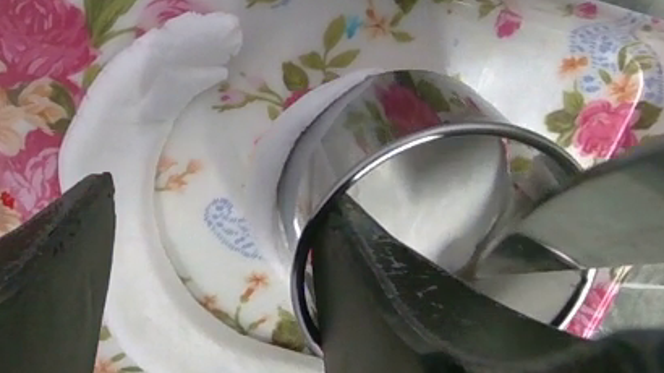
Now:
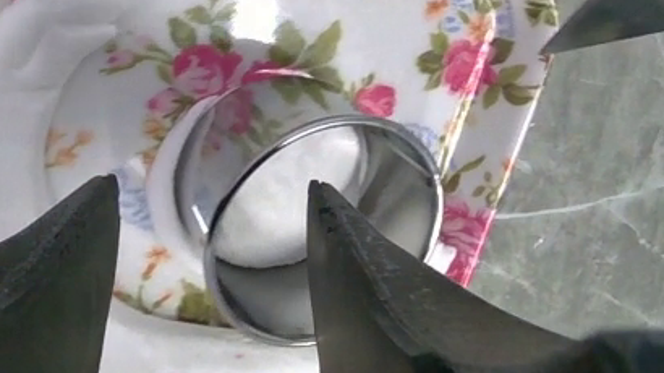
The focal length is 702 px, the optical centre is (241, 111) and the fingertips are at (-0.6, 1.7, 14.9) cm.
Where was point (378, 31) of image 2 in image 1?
[504, 86]
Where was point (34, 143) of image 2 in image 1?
[147, 168]
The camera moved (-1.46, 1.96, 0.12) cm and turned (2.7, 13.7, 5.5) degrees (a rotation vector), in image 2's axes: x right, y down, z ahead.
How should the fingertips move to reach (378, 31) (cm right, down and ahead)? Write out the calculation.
Same point in image 1: (504, 86)
Lens distortion: small
With the camera's turn undone = (504, 86) rotated by (-2.7, -13.7, -5.5) degrees = (323, 104)
Disparity in y = 104 - 31 = 73 px
Pixels from centre = 104 - 111 = -7 px
Depth = (focal length · move down - pixels from centre · move ahead) / disparity = (702 · 1.96 - (-7) · 0.12) / 73 = (1375.92 - (-0.84)) / 73 = 1376.76 / 73 = 18.9 cm
Right of the camera = (x - centre x) · depth / focal length = (378 - 241) · 18.9 / 702 = 3.7 cm
Down from the camera = (y - centre y) · depth / focal length = (31 - 111) · 18.9 / 702 = -2.2 cm
From the fingertips = (right, down, depth) - fingertips = (3.7, -2.2, 18.9) - (-0.6, 1.7, 14.9) = (4.3, -3.9, 4.0) cm
Between the fingers? no
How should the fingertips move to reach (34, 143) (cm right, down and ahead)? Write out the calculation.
Same point in image 1: (147, 168)
Lens distortion: small
With the camera's turn undone = (147, 168) rotated by (-2.7, -13.7, -5.5) degrees = (-26, 224)
Disparity in y = 224 - 143 = 81 px
Pixels from centre = 224 - 111 = 113 px
Depth = (focal length · move down - pixels from centre · move ahead) / disparity = (702 · 1.96 - 113 · 0.12) / 81 = (1375.92 - 13.56) / 81 = 1362.36 / 81 = 16.8 cm
Right of the camera = (x - centre x) · depth / focal length = (34 - 241) · 16.8 / 702 = -5.0 cm
Down from the camera = (y - centre y) · depth / focal length = (143 - 111) · 16.8 / 702 = 0.8 cm
From the fingertips = (right, down, depth) - fingertips = (-5.0, 0.8, 16.8) - (-0.6, 1.7, 14.9) = (-4.4, -0.9, 1.9) cm
Between the fingers? no
